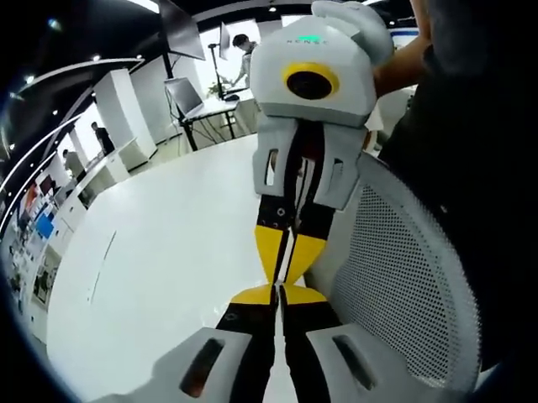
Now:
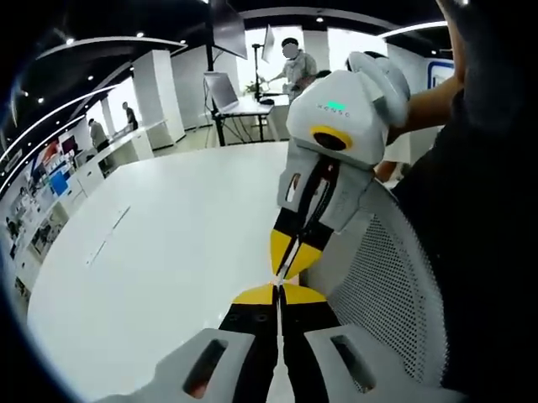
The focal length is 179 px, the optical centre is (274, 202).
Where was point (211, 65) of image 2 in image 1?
[170, 73]
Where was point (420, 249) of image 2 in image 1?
[422, 212]
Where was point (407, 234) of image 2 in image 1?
[404, 200]
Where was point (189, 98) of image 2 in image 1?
[154, 111]
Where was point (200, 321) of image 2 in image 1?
hidden
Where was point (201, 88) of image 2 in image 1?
[164, 98]
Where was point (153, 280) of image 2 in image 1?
[154, 302]
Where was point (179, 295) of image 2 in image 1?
[183, 313]
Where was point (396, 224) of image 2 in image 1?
[390, 192]
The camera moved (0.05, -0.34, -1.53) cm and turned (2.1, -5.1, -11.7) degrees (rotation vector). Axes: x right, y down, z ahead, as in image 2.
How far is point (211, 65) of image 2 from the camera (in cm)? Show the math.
Match in image 1: (170, 73)
Lens distortion: too large to triangulate
Estimated depth ≈ 73.0 cm
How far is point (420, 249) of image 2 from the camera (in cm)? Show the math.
Match in image 1: (422, 212)
Lens distortion: too large to triangulate
Estimated depth ≈ 12.5 cm
